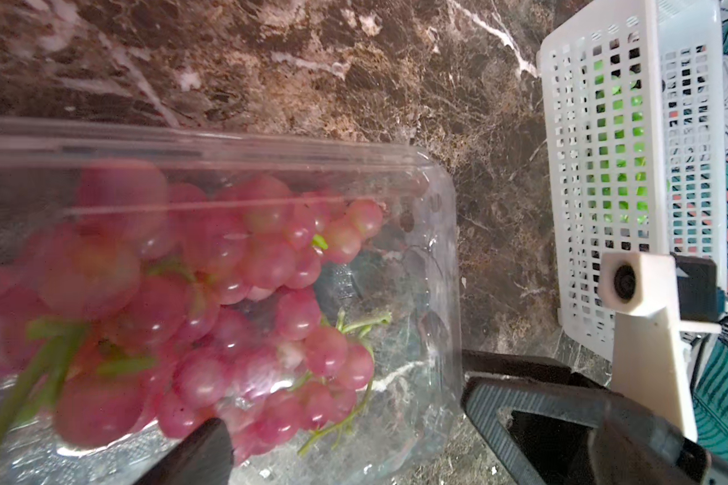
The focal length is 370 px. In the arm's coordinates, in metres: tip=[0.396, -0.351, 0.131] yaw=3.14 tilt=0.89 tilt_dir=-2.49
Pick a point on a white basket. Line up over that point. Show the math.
White basket: at (632, 78)
Spot straight below the gripper: (243, 347)
Error right in the picture ≈ 0.240 m
Error up in the picture ≈ 0.154 m
Picture right, in the arm's axes = (cos(yaw), sin(yaw)) = (cos(3.14), sin(3.14)) = (-1.000, 0.002)
Picture up, in the arm's axes = (-sin(yaw), cos(yaw)) = (-0.002, -1.000)
Move = error right × picture right + error up × picture up = 0.240 × (-1.000, 0.002) + 0.154 × (-0.002, -1.000) = (-0.240, -0.154) m
Goal = tip + move = (0.396, -0.351) + (-0.240, -0.154) = (0.156, -0.505) m
Distance to move = √((-0.240)² + (-0.154)²) = 0.285 m
Already lined up (within 0.02 m)? 0.285 ≥ 0.02, so no
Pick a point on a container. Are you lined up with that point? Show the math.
Container: at (38, 198)
Spot straight below the gripper: (243, 347)
Error right in the picture ≈ -0.069 m
Error up in the picture ≈ 0.061 m
Picture right, in the arm's axes = (cos(yaw), sin(yaw)) = (cos(3.14), sin(3.14)) = (-1.000, 0.002)
Picture up, in the arm's axes = (-sin(yaw), cos(yaw)) = (-0.002, -1.000)
Move = error right × picture right + error up × picture up = -0.069 × (-1.000, 0.002) + 0.061 × (-0.002, -1.000) = (0.069, -0.061) m
Goal = tip + move = (0.396, -0.351) + (0.069, -0.061) = (0.465, -0.412) m
Distance to move = √(0.069² + (-0.061)²) = 0.092 m
Lined up (within 0.02 m)? 0.092 ≥ 0.02, so no
